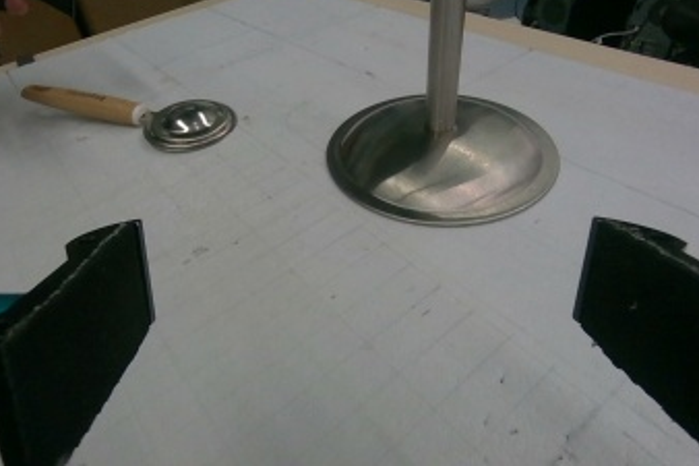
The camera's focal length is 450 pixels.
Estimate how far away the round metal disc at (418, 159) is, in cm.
27.9
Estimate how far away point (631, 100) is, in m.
0.319
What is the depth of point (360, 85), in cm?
38.1
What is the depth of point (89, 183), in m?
0.316
